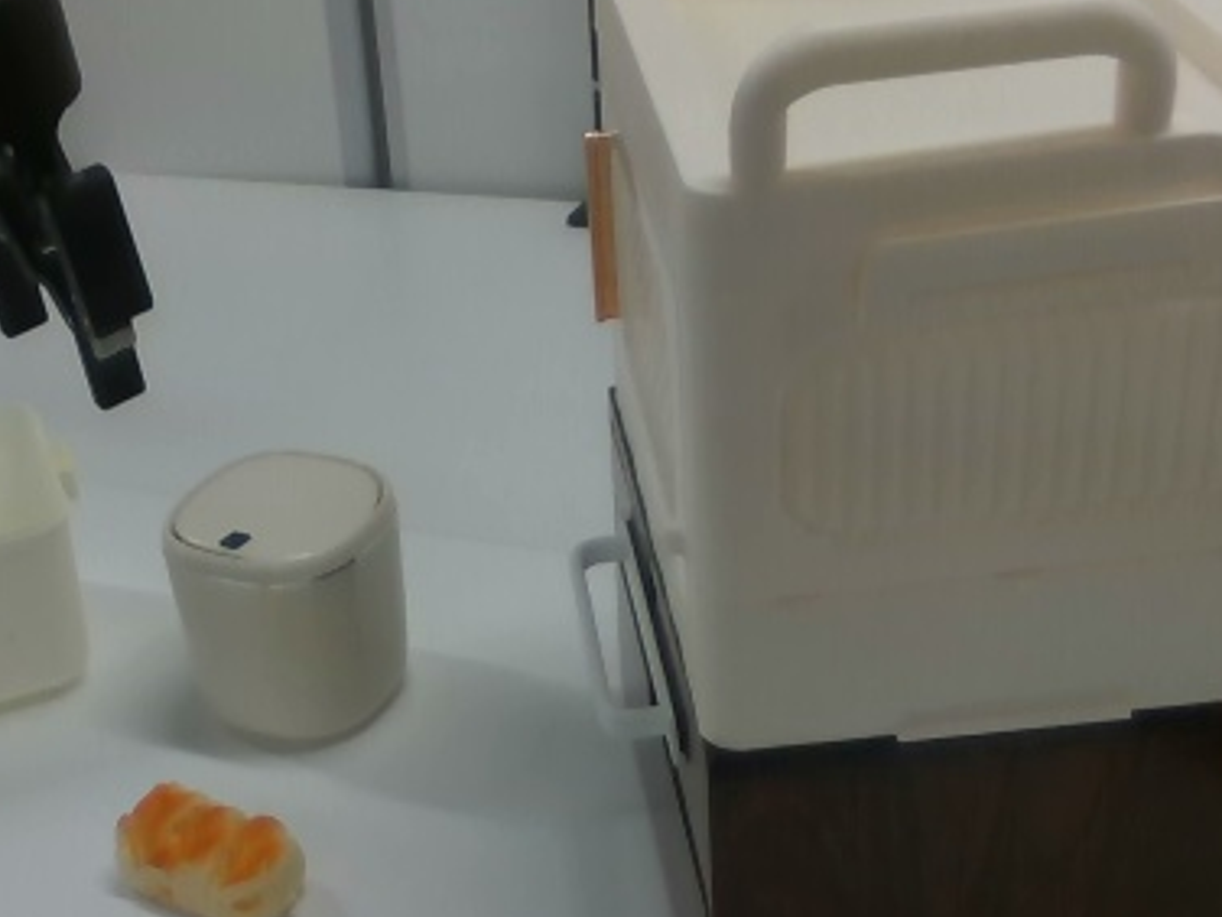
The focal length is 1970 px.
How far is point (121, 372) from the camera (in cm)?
78.6
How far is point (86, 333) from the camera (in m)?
0.78
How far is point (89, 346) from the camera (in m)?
0.78
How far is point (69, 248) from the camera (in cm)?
73.4
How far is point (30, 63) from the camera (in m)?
0.73
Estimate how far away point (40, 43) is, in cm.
73.2
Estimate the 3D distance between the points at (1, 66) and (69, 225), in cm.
6.3
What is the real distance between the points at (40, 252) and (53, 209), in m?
0.04
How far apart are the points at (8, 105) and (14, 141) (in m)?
0.01
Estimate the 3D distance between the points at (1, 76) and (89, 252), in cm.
7.1
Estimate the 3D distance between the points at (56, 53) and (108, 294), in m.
0.09
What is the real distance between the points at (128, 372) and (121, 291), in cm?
4.3
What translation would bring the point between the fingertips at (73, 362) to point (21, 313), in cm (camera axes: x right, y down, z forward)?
-2.6, -2.5, 2.7
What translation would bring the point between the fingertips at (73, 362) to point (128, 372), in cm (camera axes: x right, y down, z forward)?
2.8, 1.0, -4.7
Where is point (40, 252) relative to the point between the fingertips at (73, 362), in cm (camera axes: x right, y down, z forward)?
-0.4, -3.3, -7.1
